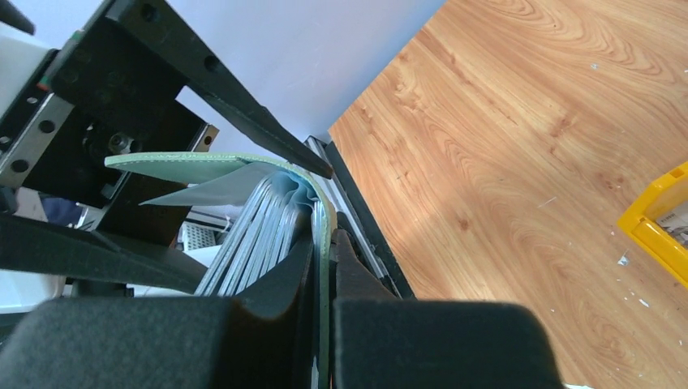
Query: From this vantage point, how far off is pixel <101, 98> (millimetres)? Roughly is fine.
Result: 157
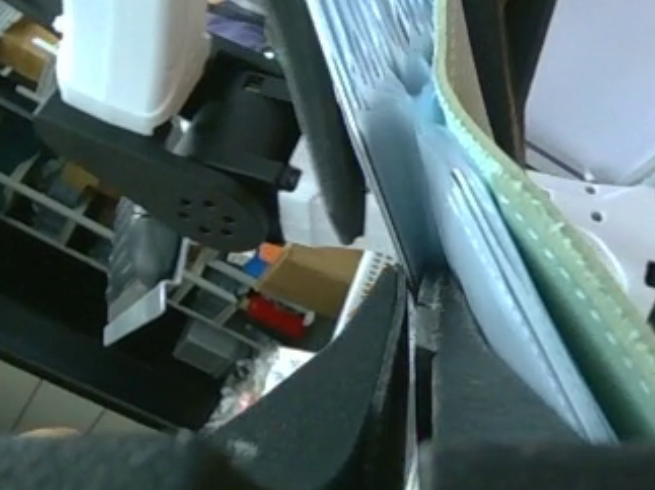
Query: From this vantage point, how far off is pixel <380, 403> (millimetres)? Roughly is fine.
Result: 90
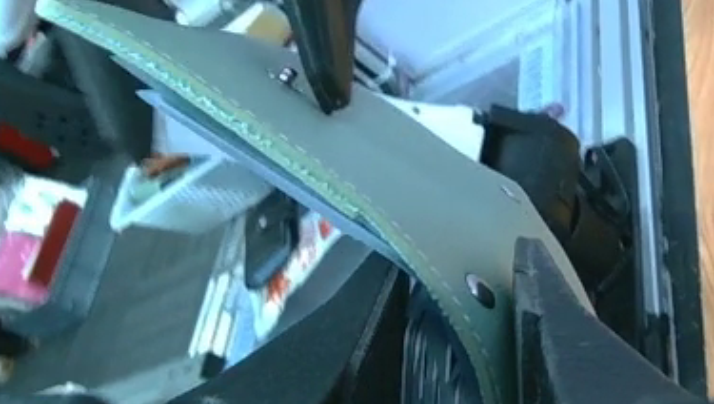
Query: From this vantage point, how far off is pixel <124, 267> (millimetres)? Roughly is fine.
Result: 3582
